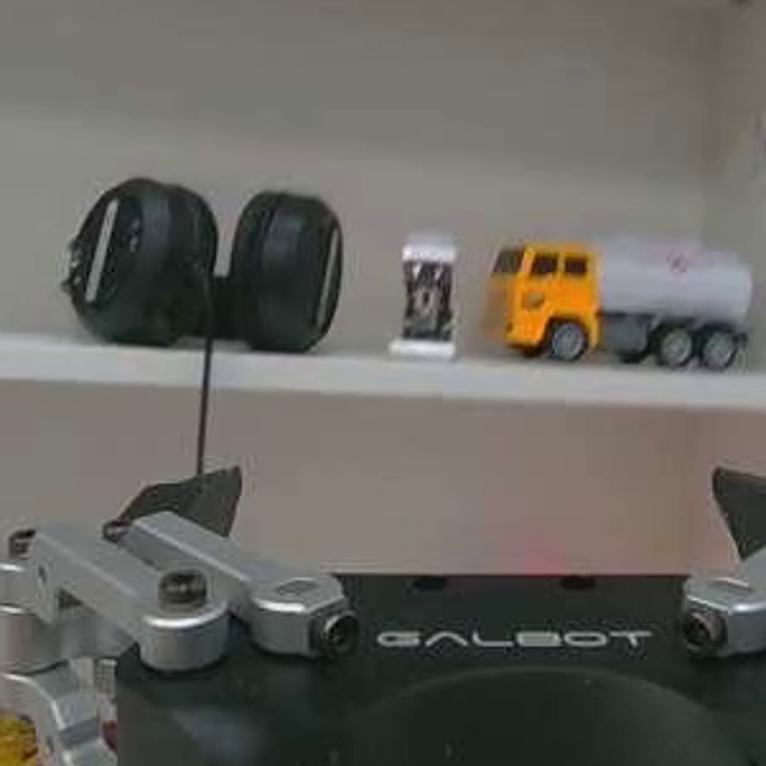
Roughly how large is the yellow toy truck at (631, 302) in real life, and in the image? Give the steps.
Actual size ≈ 19.9 cm
Edge pixels: (492, 293), (746, 310)
Apparent size = √((746 − 492)² + (310 − 293)²) = 255 px
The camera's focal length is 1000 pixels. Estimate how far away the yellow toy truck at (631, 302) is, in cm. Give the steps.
Distance from the camera = focal length × actual size ÷ apparent size = 1000 × 19.9 ÷ 255 = 78.0 cm
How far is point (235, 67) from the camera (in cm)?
78.8
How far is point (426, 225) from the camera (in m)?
0.832
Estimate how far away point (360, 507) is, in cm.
80.3
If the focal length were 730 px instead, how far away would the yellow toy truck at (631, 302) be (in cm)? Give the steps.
Distance from the camera = focal length × actual size ÷ apparent size = 730 × 19.9 ÷ 255 = 57.0 cm
